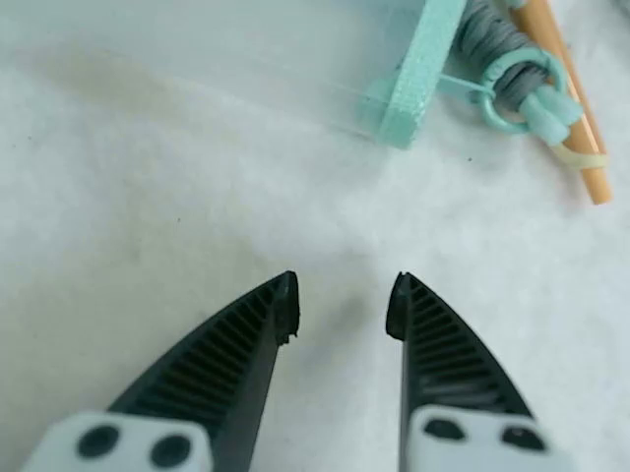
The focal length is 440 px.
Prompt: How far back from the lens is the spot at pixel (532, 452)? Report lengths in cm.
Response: 6.8cm.

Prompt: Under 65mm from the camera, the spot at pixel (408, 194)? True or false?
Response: false

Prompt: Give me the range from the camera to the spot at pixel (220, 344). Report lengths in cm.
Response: 10.2cm from the camera.

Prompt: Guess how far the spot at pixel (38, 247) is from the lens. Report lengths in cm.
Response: Estimated at 14.8cm.

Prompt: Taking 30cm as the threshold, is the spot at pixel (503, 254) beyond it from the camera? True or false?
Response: false

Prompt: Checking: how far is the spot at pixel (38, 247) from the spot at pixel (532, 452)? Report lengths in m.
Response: The distance is about 0.153m.

